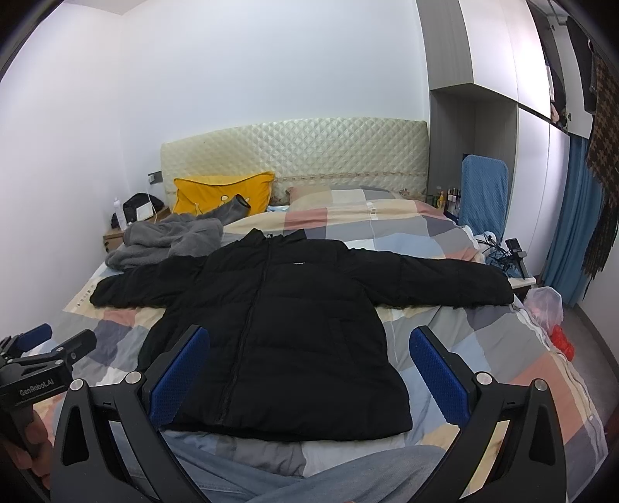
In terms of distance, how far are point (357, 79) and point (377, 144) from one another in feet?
1.461

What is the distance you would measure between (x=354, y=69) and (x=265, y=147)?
2.457 feet

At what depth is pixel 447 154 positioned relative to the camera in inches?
48.77

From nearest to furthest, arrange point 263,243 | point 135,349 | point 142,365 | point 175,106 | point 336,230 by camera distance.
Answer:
point 142,365
point 135,349
point 263,243
point 336,230
point 175,106

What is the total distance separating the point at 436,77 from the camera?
36.58 inches

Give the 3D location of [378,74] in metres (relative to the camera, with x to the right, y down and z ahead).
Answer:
(0.440, -1.124, 1.087)

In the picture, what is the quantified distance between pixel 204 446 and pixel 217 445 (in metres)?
0.025

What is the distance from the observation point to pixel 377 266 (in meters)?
0.623

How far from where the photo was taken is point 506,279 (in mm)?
503

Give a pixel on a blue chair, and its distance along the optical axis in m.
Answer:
(483, 193), 0.940 m

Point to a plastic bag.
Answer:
(546, 305)

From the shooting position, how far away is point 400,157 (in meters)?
1.258

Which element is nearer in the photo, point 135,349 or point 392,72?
point 135,349

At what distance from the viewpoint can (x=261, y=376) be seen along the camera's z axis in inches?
13.37

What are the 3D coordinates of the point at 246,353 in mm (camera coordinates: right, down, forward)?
(-106, 168, 387)

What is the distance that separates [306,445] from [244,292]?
39.1 centimetres

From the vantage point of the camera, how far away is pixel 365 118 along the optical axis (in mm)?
1169

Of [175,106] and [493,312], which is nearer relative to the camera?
[493,312]

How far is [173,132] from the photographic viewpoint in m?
1.276
